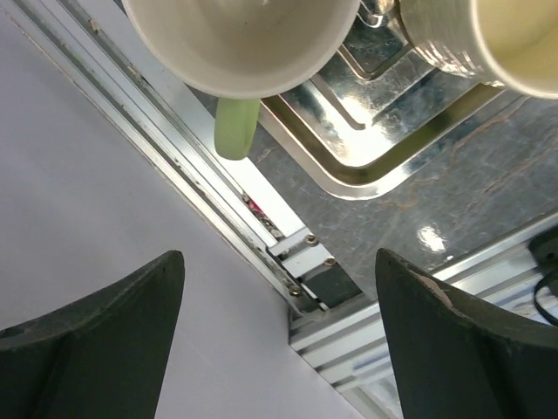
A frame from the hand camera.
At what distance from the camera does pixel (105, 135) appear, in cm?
Approximately 29.0 centimetres.
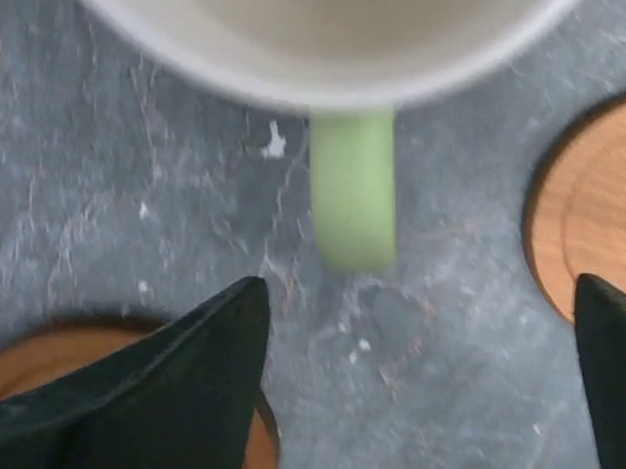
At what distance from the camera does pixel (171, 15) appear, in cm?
Approximately 8.4 centimetres.
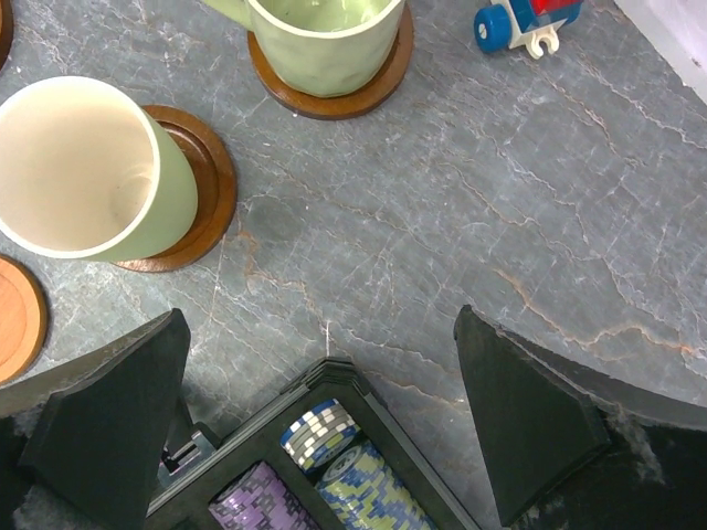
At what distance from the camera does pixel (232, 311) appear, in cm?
Approximately 31.3 centimetres.
